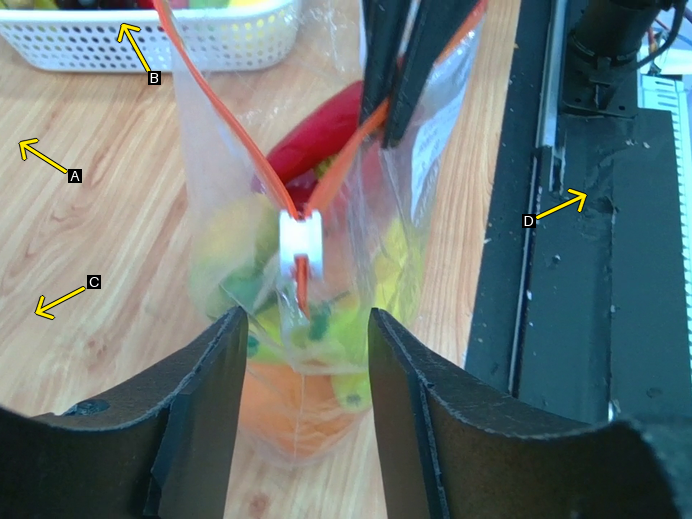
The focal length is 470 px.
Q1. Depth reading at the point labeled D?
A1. About 42.7 cm.

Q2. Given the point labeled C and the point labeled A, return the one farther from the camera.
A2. The point labeled A sits farther back.

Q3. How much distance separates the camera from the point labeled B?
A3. 41.4 cm.

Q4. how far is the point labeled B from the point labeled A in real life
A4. Close to 15.8 cm.

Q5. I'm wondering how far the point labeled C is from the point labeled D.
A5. Around 47.6 cm.

